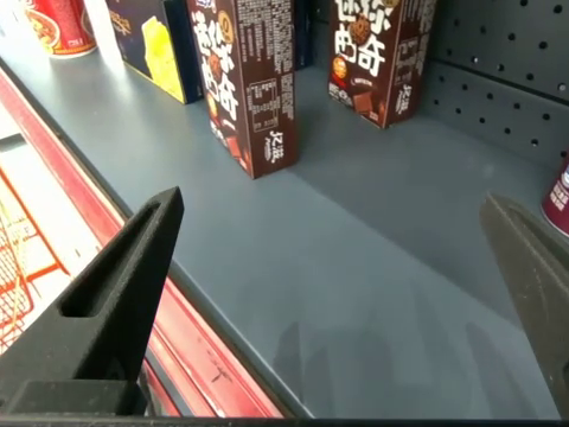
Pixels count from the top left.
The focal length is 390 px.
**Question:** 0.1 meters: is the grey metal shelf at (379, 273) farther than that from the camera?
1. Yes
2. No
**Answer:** 1.

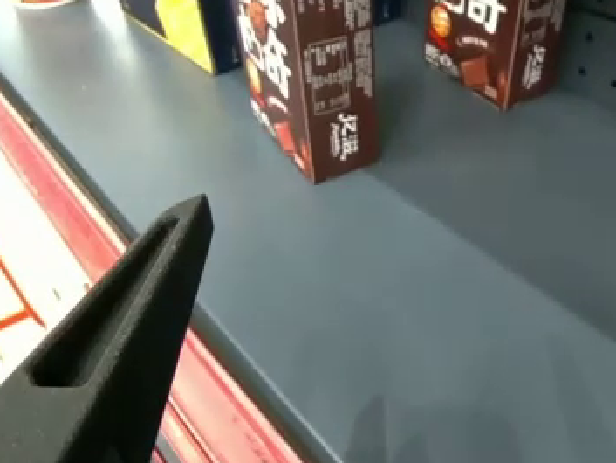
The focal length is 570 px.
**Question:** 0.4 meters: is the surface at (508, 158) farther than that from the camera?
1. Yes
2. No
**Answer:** 2.

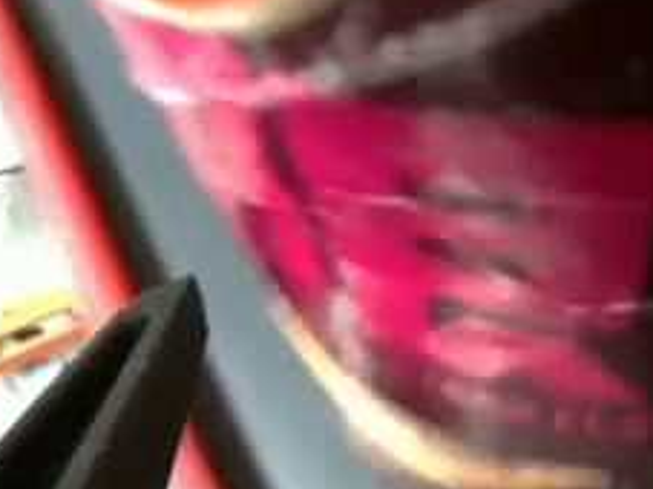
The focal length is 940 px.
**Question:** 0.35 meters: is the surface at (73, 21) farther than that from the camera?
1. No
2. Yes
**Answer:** 1.

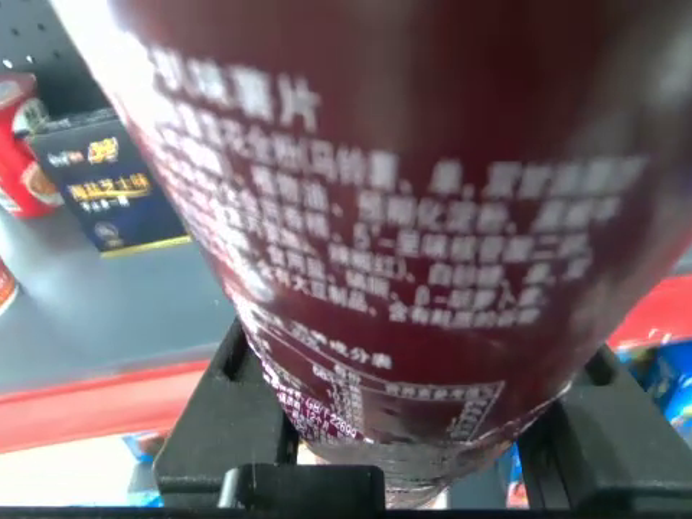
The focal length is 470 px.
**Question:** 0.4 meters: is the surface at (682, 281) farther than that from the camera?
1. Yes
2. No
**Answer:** 2.

